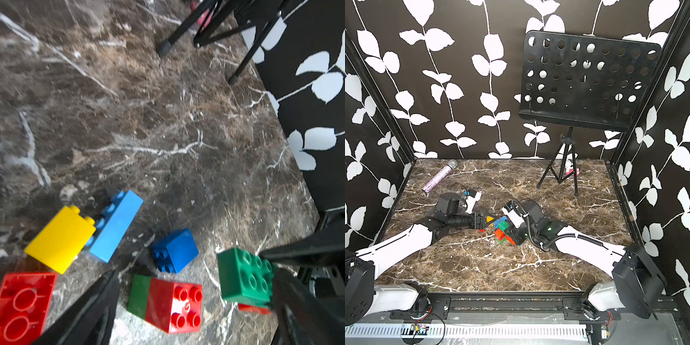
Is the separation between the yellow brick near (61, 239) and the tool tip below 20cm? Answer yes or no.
yes
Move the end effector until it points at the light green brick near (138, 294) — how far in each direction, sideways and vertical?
left 5.4cm, down 10.4cm
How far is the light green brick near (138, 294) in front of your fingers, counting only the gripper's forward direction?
5.6cm
